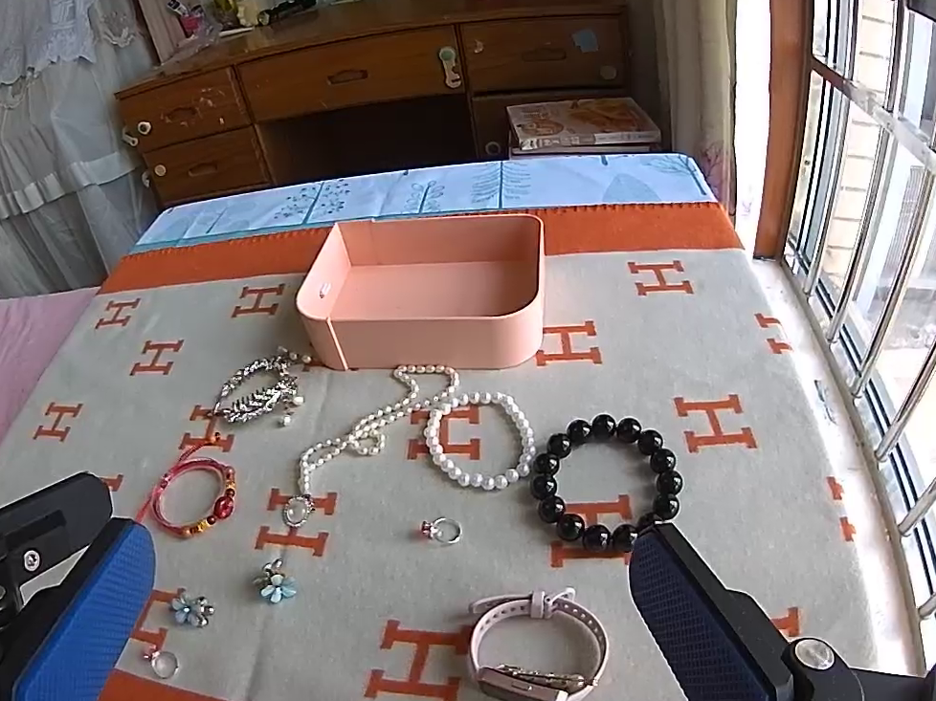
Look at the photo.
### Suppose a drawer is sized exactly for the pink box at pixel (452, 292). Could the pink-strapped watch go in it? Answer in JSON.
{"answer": "yes"}

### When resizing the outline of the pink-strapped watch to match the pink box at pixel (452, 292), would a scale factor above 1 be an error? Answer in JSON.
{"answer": "no"}

